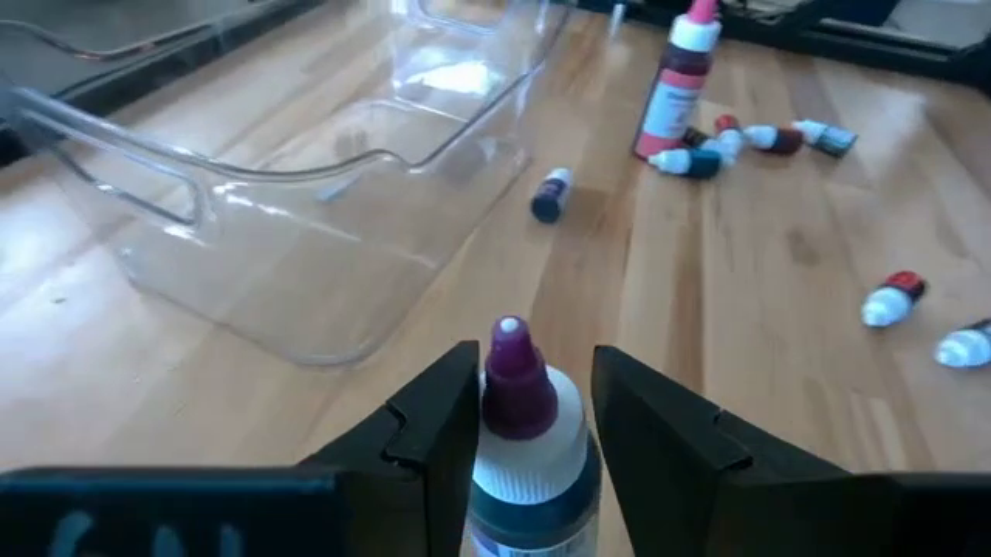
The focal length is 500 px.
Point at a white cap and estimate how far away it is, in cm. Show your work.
Pixel: (886, 308)
Endpoints: (862, 318), (907, 296)
Size in pixels = sqrt((907 - 862)^2 + (318 - 296)^2) = 50 px
Physical size ≈ 2.5 cm
Depth = focal length * physical size / size in pixels = 500 * 2.5 / 50 = 25.0 cm
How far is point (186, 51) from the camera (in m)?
0.394
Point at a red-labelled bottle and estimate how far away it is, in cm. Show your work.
Pixel: (686, 61)
Endpoints: (658, 72), (702, 87)
Size in pixels = sqrt((702 - 658)^2 + (87 - 72)^2) = 46 px
Physical size ≈ 3.0 cm
Depth = focal length * physical size / size in pixels = 500 * 3.0 / 46 = 32.6 cm
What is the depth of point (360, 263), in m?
0.254
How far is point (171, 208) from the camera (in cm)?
26.9
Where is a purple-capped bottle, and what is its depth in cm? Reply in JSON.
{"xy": [538, 464], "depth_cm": 9.5}
